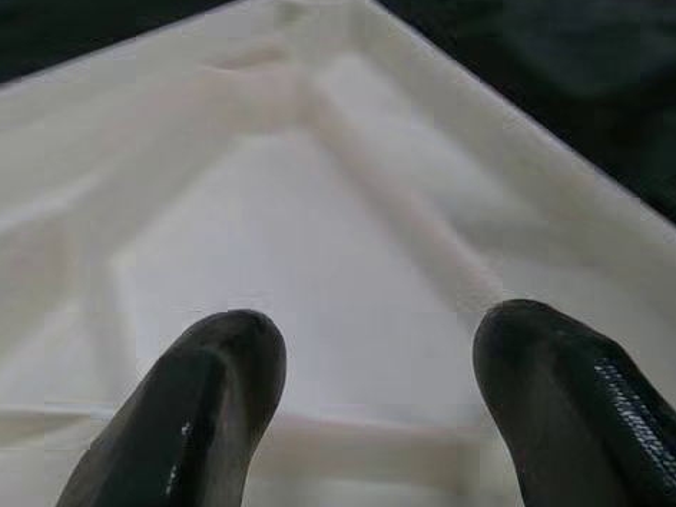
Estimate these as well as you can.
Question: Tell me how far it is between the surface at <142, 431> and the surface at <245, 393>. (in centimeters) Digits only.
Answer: 2.1

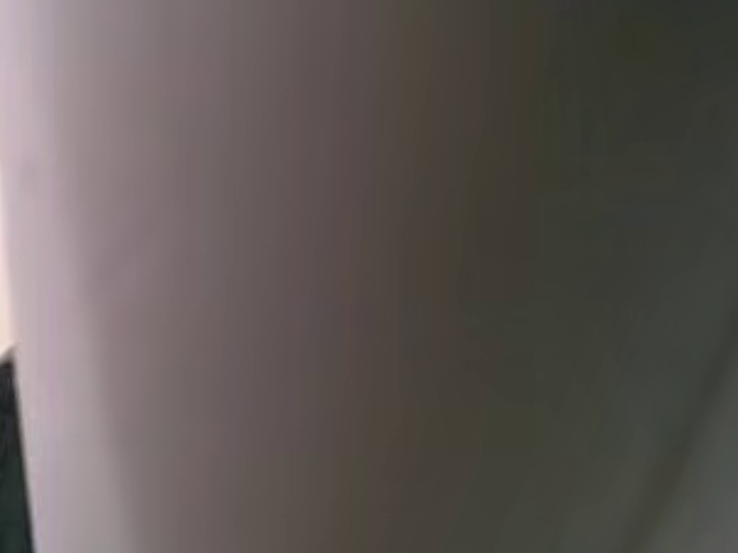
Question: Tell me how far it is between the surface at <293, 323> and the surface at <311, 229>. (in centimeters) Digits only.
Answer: 0.5

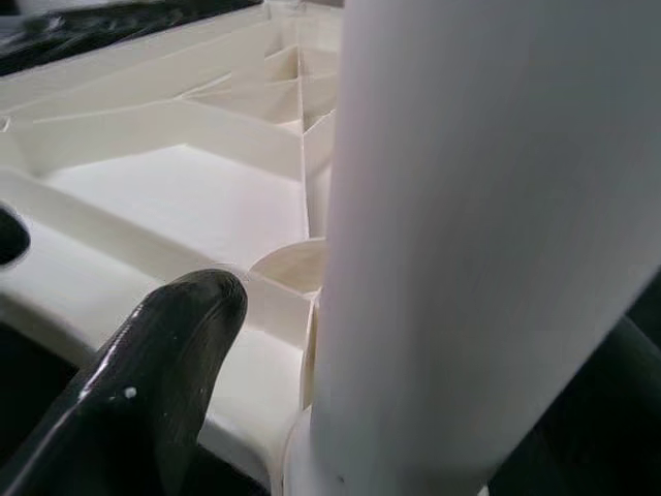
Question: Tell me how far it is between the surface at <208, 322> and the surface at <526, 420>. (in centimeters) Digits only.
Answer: 5.4

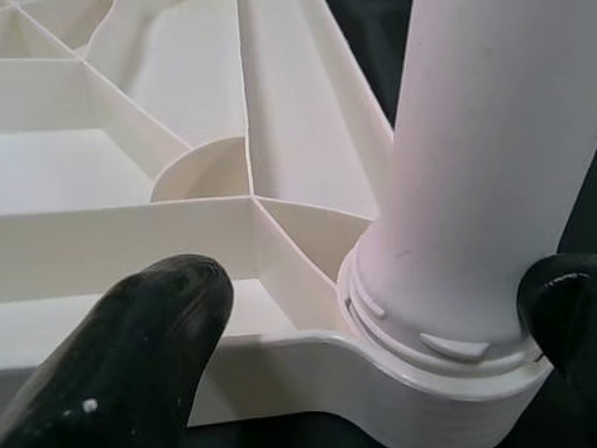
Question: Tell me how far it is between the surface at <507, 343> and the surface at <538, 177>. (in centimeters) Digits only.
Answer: 3.4

